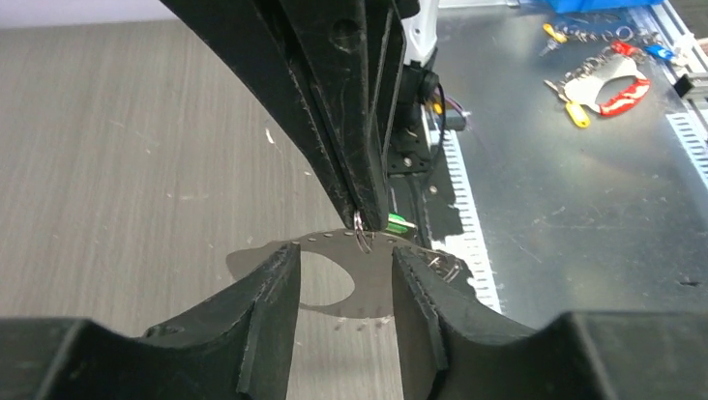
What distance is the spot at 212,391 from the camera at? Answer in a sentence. It's roughly 5.8 cm from the lens.
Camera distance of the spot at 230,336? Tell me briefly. Close to 7.0 cm.
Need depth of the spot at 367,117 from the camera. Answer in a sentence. It's roughly 12.9 cm from the lens.
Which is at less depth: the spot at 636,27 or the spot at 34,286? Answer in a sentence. The spot at 34,286 sits closer.
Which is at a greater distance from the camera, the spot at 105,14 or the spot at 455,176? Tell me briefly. Probably the spot at 105,14.
